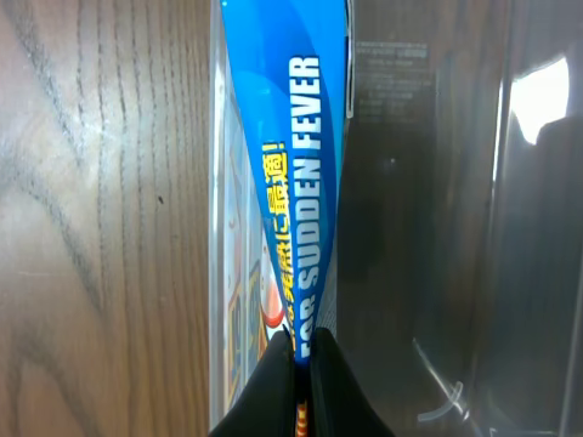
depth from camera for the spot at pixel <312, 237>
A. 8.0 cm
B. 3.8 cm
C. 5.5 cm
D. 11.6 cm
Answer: A
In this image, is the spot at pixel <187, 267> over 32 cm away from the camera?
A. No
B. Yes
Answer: A
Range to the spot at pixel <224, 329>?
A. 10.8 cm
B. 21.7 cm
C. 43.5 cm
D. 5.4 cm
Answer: B
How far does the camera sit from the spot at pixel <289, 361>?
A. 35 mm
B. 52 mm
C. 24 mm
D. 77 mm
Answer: D
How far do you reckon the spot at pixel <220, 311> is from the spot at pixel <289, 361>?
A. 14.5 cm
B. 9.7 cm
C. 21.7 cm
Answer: A
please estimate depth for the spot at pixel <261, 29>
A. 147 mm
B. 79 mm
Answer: B
